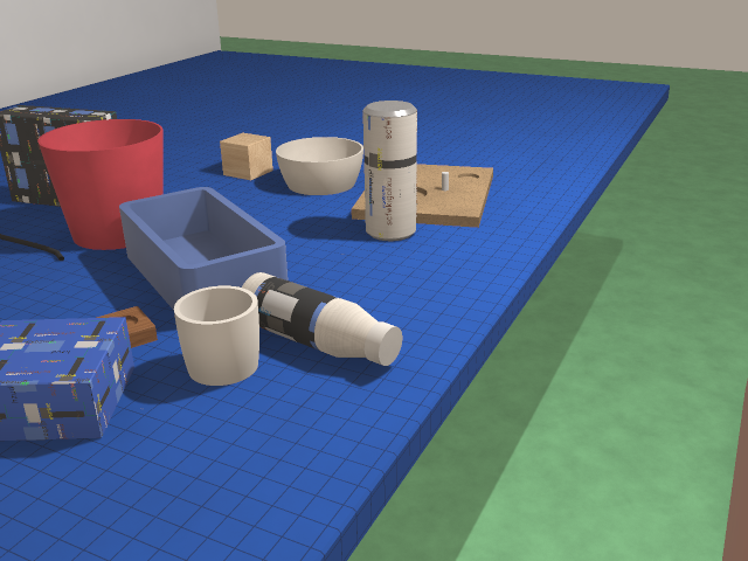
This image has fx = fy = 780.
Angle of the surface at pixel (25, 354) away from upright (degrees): 90
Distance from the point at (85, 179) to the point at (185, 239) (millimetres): 110
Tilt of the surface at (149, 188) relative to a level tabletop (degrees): 82
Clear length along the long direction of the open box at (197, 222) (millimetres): 171
